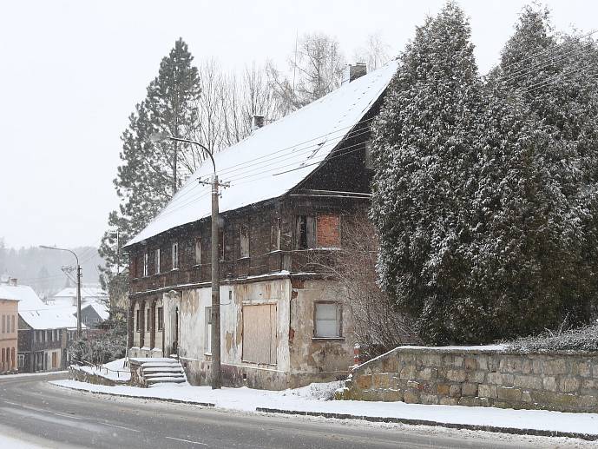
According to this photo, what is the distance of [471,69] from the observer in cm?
2089

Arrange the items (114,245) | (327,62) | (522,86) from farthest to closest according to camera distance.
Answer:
1. (114,245)
2. (327,62)
3. (522,86)

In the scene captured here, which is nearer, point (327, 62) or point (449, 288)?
point (449, 288)

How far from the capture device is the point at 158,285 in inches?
1634

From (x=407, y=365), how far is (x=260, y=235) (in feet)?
38.5

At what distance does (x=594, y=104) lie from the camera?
2163cm

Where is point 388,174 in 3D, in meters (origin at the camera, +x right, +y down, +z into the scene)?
(2.21, -1.24, 21.06)

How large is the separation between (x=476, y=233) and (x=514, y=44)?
6.90 m

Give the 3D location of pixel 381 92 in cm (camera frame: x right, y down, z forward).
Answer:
(282, -451, 2916)

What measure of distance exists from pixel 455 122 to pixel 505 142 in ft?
5.61

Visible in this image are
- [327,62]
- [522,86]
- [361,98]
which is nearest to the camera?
[522,86]

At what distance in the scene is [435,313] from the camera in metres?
19.3

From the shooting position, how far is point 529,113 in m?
20.5

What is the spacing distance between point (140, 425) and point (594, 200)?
450 inches

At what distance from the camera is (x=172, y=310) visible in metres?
39.5

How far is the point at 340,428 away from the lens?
1658 centimetres

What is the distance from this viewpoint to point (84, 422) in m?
19.1

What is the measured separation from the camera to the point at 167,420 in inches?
759

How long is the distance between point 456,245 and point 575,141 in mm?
4809

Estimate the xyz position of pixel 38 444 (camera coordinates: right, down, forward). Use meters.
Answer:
(-4.57, 3.85, 14.94)

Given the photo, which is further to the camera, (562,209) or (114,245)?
(114,245)

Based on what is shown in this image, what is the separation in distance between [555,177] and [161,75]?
148 ft

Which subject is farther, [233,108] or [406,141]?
[233,108]
